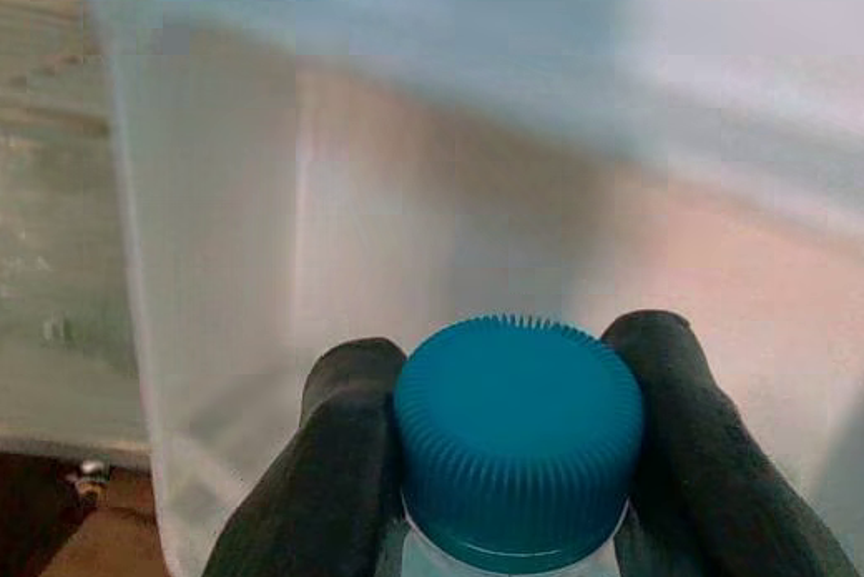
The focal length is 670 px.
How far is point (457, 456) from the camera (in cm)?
7.3
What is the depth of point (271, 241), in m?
0.340
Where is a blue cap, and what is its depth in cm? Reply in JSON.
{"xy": [519, 413], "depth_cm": 7.7}
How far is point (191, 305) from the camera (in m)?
0.328
